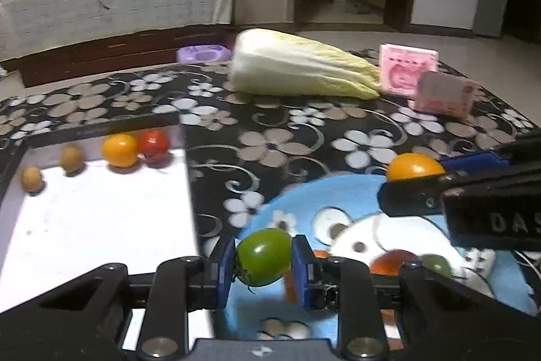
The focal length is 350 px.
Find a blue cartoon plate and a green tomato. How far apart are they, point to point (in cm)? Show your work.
Blue cartoon plate: pixel (339, 196), depth ≈ 27.2 cm
Green tomato: pixel (264, 257), depth ≈ 15.3 cm
Difference across the image ≈ 6.1 cm
Depth difference = 27.2 − 15.3 = 11.9 cm
Straight-line distance = √(difference across the image² + depth difference²) = √(6.1² + 11.9²) = 13.4 cm
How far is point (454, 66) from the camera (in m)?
2.032
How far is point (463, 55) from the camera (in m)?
2.262
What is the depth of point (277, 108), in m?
0.437
